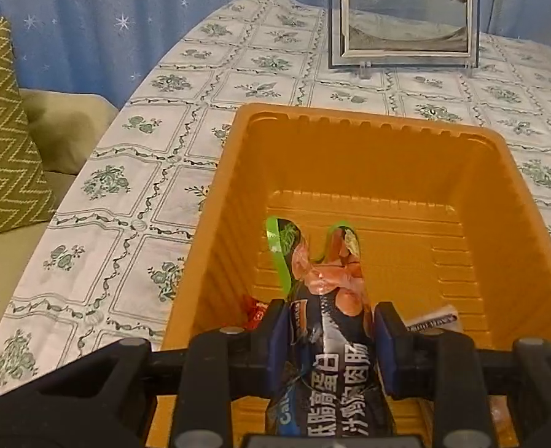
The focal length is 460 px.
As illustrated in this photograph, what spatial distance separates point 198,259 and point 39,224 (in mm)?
713

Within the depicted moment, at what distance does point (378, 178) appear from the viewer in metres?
0.363

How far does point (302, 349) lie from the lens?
0.446 ft

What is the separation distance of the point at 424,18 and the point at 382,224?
0.333m

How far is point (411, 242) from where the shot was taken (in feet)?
1.105

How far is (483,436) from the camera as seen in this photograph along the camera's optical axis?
5.9cm

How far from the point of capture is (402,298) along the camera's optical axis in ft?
0.982

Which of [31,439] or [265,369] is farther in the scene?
[265,369]

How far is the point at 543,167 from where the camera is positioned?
409 mm

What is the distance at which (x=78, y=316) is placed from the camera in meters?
0.282

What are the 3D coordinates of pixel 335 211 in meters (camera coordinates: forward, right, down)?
(0.361, 0.047, -0.010)

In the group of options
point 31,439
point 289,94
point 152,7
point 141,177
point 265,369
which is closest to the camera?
point 31,439

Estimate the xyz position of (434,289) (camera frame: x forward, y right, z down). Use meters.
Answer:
(0.304, 0.110, 0.047)

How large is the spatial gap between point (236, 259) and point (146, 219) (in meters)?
0.107

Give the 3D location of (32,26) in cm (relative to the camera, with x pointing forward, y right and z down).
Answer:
(89.8, -58.9, -44.8)

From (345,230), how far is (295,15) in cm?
63.0

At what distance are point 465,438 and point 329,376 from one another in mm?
71

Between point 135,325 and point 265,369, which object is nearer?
point 265,369

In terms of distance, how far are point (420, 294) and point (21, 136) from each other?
78.1 centimetres

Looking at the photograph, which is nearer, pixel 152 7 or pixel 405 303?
pixel 405 303

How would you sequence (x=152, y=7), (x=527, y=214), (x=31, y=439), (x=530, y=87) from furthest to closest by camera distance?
1. (x=152, y=7)
2. (x=530, y=87)
3. (x=527, y=214)
4. (x=31, y=439)

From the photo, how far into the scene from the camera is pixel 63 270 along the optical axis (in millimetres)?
308

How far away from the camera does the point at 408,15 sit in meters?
0.519
